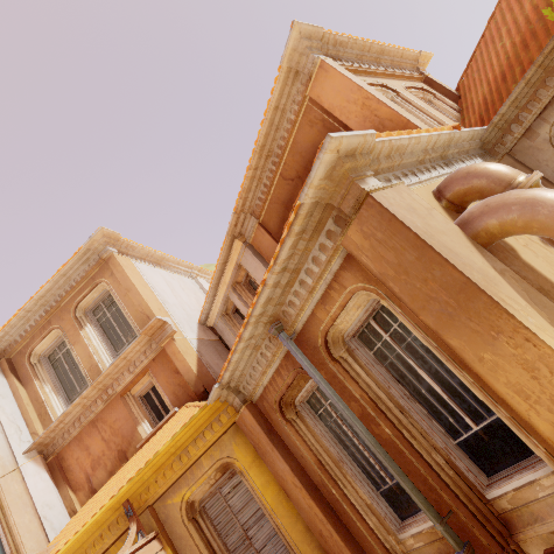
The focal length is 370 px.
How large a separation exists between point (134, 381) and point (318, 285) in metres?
8.91

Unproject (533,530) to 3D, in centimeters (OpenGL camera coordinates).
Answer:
(305, -296, -445)

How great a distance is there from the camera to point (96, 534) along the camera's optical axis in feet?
29.2

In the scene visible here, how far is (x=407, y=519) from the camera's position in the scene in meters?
6.39

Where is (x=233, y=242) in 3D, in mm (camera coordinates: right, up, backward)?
(-1290, 1138, -11592)

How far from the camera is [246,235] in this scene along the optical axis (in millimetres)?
11291

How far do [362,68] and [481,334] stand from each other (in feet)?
24.9

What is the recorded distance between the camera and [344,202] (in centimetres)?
452

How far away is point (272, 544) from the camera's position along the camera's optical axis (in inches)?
321

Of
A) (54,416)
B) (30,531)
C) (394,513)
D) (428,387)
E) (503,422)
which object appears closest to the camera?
(503,422)

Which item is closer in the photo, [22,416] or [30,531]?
[30,531]

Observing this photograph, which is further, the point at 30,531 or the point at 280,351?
the point at 30,531

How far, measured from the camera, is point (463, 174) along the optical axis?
15.6 feet

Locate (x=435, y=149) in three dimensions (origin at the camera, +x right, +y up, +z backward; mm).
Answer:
(2654, 2136, -5874)

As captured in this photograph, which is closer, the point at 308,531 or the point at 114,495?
the point at 308,531

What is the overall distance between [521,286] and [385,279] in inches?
56.8

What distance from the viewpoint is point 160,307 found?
12865mm

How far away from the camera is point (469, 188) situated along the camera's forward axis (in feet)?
15.5

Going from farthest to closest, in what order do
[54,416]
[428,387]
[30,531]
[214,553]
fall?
[54,416]
[30,531]
[214,553]
[428,387]

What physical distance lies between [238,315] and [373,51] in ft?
30.8

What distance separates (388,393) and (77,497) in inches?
433

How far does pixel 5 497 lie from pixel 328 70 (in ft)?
46.6

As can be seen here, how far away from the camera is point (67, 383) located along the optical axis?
1347 cm
